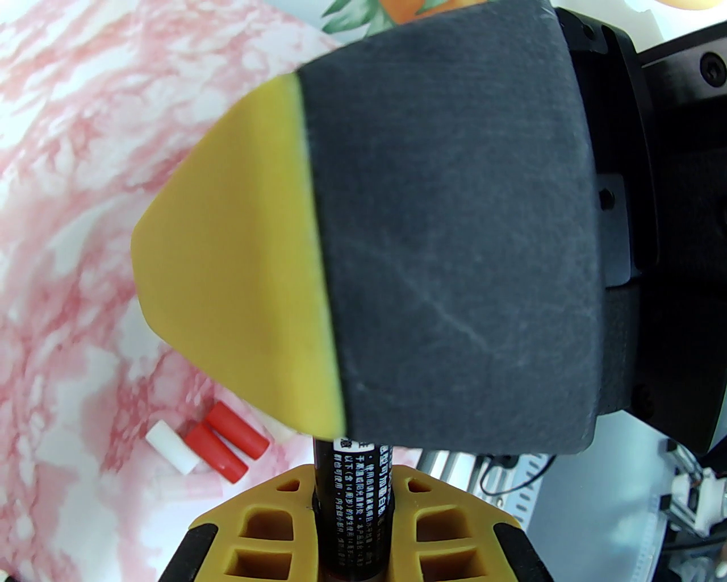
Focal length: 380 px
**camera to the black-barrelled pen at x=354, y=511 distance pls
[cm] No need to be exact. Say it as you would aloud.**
six centimetres

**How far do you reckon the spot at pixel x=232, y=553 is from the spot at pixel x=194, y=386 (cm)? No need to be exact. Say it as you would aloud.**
seventeen centimetres

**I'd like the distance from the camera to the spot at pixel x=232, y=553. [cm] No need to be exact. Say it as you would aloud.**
five centimetres

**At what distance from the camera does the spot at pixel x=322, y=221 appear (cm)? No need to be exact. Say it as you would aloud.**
three centimetres

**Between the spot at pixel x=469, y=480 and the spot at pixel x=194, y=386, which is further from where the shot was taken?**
the spot at pixel x=469, y=480

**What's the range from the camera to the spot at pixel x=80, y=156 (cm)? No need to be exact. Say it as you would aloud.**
twenty-two centimetres

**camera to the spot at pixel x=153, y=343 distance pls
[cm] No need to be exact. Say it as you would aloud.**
twenty-one centimetres

